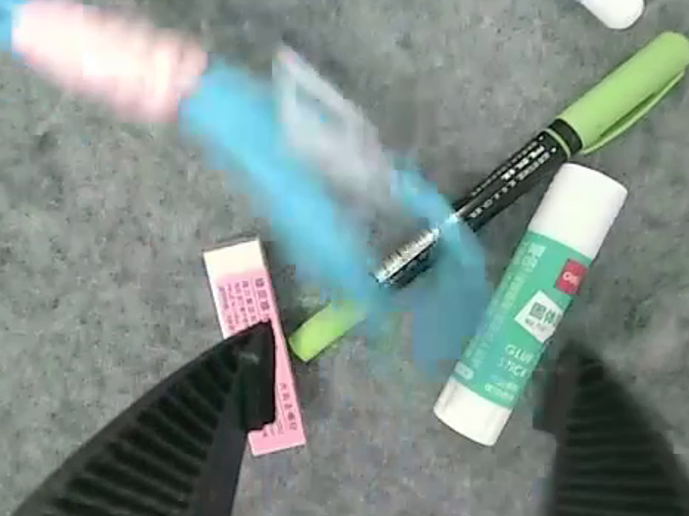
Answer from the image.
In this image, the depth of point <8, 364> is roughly 7.6 in.
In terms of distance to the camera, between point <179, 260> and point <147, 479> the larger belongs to point <179, 260>.
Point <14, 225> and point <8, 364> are 1.6 in apart.
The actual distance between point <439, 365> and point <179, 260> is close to 3.3 in.
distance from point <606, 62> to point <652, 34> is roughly 0.6 in
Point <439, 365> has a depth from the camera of 8.0 in.
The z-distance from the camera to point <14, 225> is 7.4 in.
